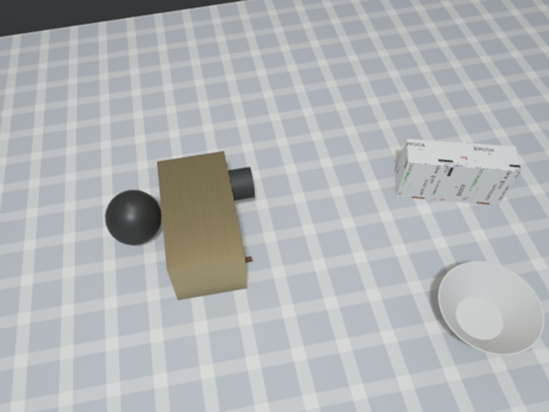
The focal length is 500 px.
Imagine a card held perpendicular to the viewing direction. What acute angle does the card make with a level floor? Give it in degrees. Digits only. 35
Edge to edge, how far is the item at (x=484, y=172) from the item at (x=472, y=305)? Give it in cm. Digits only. 8.8
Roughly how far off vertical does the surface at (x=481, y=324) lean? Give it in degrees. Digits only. 90
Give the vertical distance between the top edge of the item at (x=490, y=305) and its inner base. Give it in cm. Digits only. 2.8
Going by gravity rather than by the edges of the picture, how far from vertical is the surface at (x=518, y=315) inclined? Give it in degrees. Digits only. 38
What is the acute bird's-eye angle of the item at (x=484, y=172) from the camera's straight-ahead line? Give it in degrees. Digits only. 85
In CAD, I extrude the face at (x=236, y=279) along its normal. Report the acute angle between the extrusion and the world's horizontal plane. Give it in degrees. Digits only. 0
